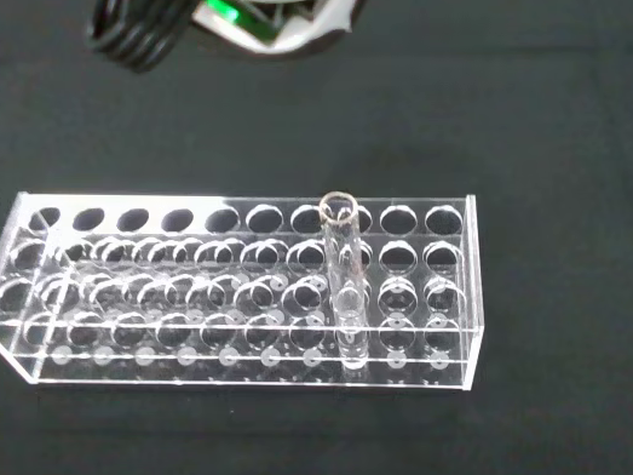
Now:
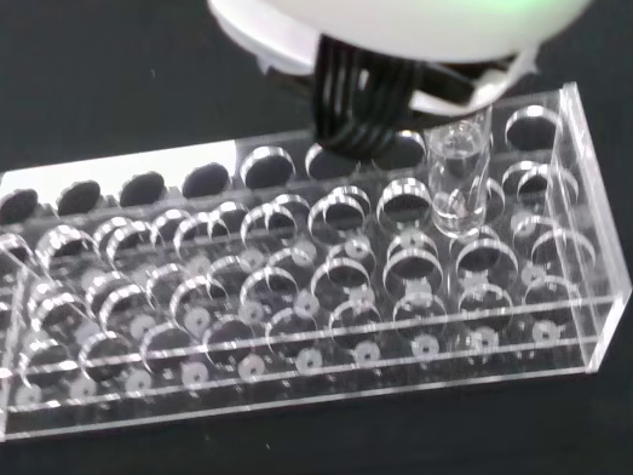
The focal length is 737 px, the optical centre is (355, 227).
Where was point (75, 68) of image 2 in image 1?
[129, 127]
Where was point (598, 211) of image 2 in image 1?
[473, 273]
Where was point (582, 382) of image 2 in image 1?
[459, 397]
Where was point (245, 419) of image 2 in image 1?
[220, 393]
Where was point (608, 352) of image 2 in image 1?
[475, 375]
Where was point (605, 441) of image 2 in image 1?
[468, 438]
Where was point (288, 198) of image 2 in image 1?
[275, 242]
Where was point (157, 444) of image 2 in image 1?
[155, 402]
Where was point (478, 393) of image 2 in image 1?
[387, 395]
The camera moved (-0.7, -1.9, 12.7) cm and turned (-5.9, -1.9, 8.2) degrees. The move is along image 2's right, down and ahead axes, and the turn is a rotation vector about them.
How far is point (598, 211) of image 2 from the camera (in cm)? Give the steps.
Same point in image 1: (473, 273)
Lens distortion: small
Corrected for the turn = (473, 273) rotated by (5.9, 1.9, -8.2) degrees = (498, 178)
Disparity in x = 498 - 598 = -100 px
Pixels from centre = 498 - 355 = 143 px
Depth = (focal length * move right - pixels from centre * move ahead) / disparity = (737 * (-0.7) - 143 * 12.7) / (-100) = (-515.9 - 1816.1) / (-100) = -2332 / (-100) = 23.3 cm
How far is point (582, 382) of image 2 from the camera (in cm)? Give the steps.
Same point in image 1: (459, 397)
Lens distortion: small
Corrected for the turn = (459, 397) rotated by (5.9, 1.9, -8.2) degrees = (500, 302)
Disparity in x = 500 - 582 = -82 px
Pixels from centre = 500 - 355 = 145 px
Depth = (focal length * move right - pixels from centre * move ahead) / disparity = (737 * (-0.7) - 145 * 12.7) / (-82) = (-515.9 - 1841.5) / (-82) = -2357.4 / (-82) = 28.7 cm
